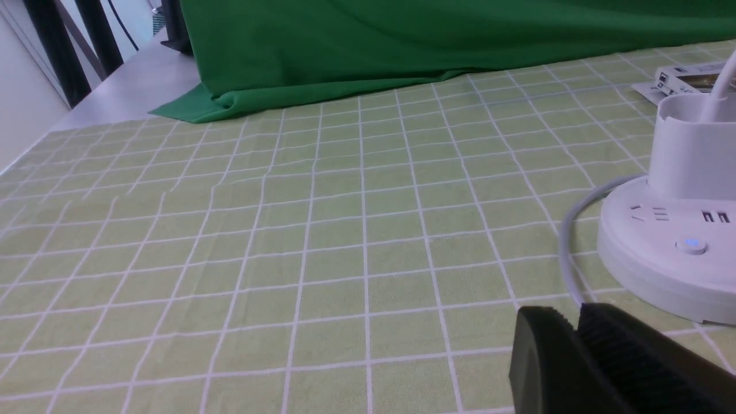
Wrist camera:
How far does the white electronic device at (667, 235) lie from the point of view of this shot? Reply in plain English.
320 millimeters.
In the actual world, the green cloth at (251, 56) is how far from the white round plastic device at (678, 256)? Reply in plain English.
About 556 millimeters apart.
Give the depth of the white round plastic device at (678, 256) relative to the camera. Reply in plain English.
That's 304 millimeters.
